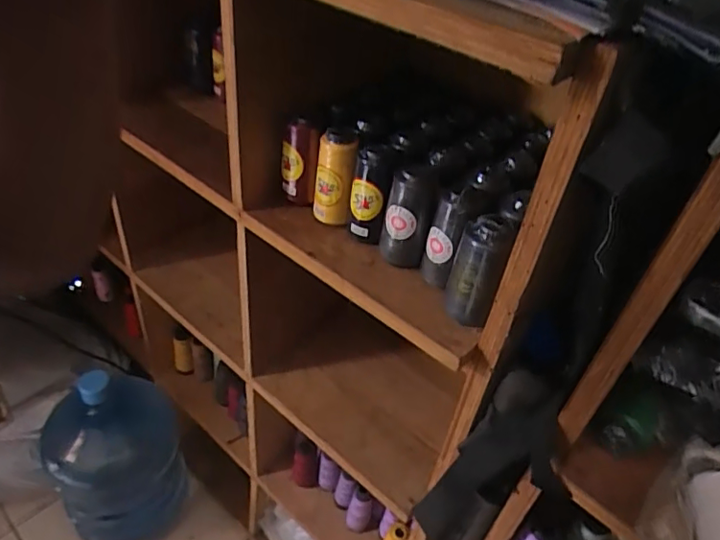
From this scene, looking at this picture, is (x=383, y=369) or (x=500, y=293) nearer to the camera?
(x=500, y=293)

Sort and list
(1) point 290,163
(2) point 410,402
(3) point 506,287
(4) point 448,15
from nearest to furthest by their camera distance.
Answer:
(4) point 448,15
(3) point 506,287
(1) point 290,163
(2) point 410,402

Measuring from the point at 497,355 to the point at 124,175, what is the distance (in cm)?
65.7

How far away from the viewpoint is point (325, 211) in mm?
629

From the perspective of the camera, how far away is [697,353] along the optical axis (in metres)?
0.426

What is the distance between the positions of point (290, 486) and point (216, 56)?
2.567ft

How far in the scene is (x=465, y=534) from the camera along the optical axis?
0.847m

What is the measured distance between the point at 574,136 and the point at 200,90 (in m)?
0.672

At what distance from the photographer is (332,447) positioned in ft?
2.570

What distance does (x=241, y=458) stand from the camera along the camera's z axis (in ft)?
3.591

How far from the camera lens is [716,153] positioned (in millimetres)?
310

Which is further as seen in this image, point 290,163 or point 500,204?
point 290,163

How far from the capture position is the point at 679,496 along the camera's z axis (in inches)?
16.86

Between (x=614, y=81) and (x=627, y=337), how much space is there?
18.4 cm

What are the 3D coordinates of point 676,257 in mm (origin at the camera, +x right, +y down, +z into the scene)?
(208, -8, 354)

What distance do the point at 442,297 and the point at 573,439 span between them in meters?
0.177

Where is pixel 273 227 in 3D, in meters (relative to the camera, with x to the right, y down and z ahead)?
(-0.104, -0.051, 0.648)

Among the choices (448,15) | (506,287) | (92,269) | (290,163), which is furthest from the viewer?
(92,269)

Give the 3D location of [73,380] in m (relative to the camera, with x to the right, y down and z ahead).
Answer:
(-0.662, 0.255, 1.245)

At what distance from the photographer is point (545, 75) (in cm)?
33.3

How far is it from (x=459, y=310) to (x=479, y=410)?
12.1 centimetres

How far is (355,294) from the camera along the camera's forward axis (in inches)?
22.30

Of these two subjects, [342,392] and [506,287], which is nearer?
[506,287]
